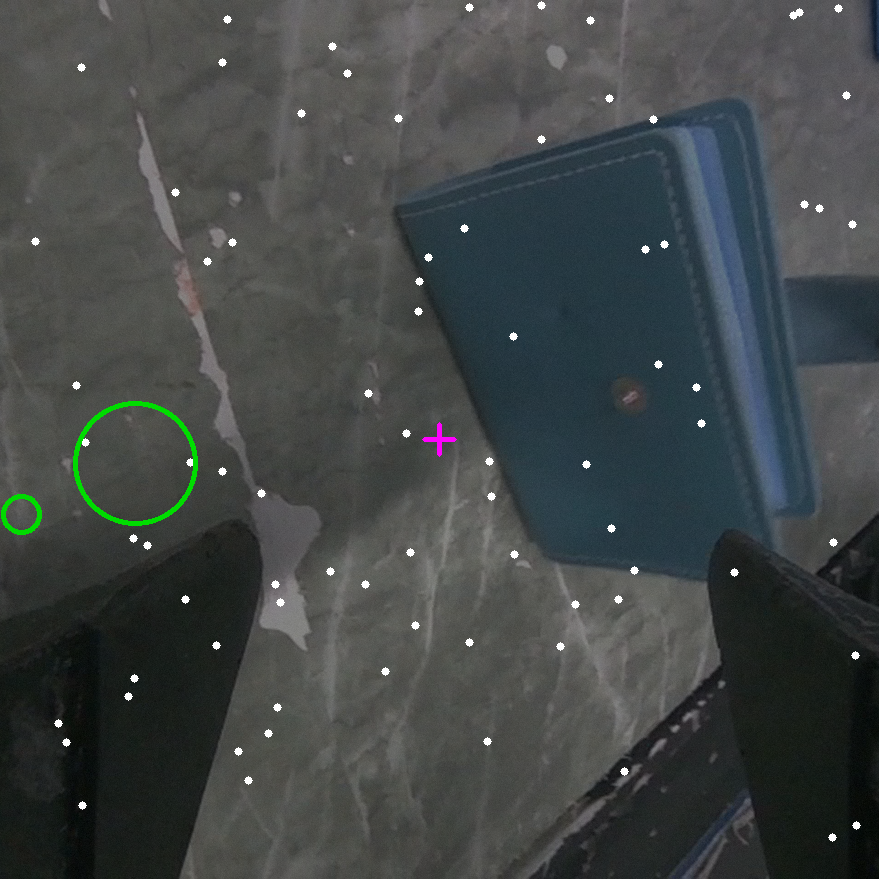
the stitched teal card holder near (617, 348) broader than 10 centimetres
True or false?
false
